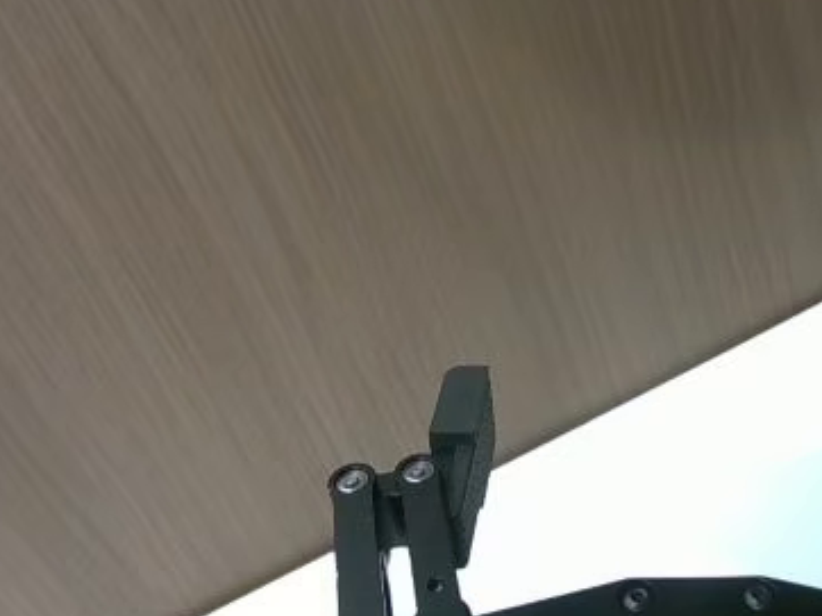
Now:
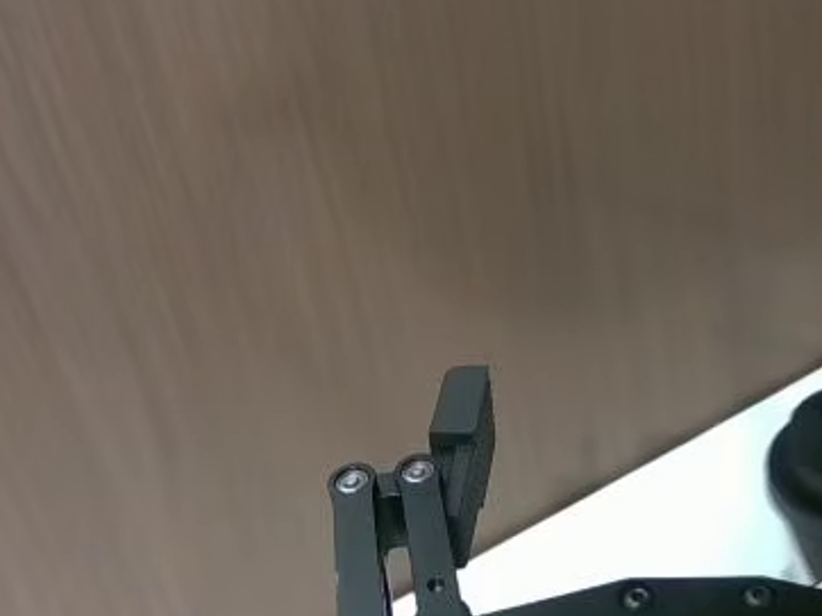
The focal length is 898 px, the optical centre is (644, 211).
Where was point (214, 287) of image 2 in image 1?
[325, 98]
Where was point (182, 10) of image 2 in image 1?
out of view
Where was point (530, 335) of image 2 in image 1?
[679, 152]
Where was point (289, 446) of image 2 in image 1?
[426, 271]
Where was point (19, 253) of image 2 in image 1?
[122, 63]
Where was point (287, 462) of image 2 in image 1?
[426, 288]
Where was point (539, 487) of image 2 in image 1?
[704, 322]
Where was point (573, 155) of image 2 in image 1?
out of view
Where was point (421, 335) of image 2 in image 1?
[555, 151]
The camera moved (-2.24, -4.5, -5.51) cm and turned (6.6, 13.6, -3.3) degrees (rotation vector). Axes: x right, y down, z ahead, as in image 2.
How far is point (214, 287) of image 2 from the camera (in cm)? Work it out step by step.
Match in image 1: (325, 98)
Lens distortion: small
With the camera's turn undone = (325, 98) rotated by (-6.6, -13.6, 3.3) degrees = (67, 168)
Parallax in x = 67 - 214 = -147 px
Pixels from centre = 67 - 644 = -577 px
Depth = (focal length × move right - pixels from centre × move ahead) / parallax = (898 × (-2.24) - (-577) × (-5.51)) / (-147) = (-2011.52 - 3179.27) / (-147) = -5190.79 / (-147) = 35.3 cm
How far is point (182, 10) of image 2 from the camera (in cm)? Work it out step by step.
Match in image 1: out of view, so can't triangulate
Depth ≈ 32.5 cm
